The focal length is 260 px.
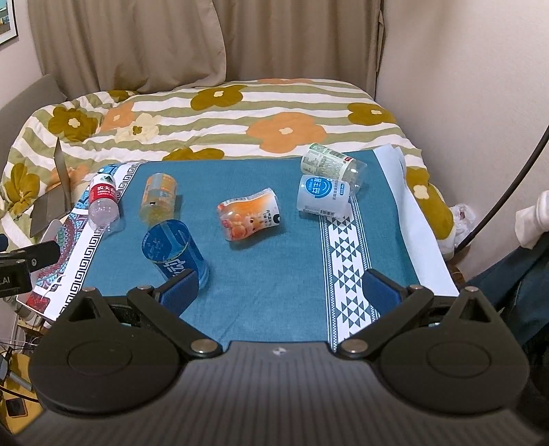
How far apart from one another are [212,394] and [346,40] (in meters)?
1.590

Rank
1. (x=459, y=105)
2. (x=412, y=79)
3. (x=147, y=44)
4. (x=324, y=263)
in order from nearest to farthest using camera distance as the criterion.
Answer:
(x=324, y=263) < (x=459, y=105) < (x=412, y=79) < (x=147, y=44)

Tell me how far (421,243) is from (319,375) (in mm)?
322

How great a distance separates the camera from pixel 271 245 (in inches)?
14.79

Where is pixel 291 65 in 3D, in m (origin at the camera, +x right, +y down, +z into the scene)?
(0.080, -0.875, 1.322)

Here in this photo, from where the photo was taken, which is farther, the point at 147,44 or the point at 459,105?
the point at 147,44

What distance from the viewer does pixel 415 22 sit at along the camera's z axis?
746mm

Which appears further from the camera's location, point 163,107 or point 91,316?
point 163,107

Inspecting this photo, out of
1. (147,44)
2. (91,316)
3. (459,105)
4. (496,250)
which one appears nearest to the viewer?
(91,316)

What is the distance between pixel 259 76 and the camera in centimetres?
137.1

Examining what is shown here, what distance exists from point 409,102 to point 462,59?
41.0cm

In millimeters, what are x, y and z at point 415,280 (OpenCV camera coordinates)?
(195, 94, 318)

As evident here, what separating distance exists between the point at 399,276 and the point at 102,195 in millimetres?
512

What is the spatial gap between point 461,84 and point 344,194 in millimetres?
722

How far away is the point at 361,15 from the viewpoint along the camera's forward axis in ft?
3.395

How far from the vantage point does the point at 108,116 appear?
45.16 inches

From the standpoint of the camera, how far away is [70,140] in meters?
0.940

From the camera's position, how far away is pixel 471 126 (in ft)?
2.072

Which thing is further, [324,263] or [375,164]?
[375,164]

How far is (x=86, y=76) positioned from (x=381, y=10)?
1.836 metres

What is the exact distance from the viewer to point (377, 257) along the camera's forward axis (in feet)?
1.163

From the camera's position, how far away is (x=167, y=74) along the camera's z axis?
1.290 metres

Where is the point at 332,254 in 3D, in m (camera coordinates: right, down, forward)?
(0.078, 0.057, 0.362)
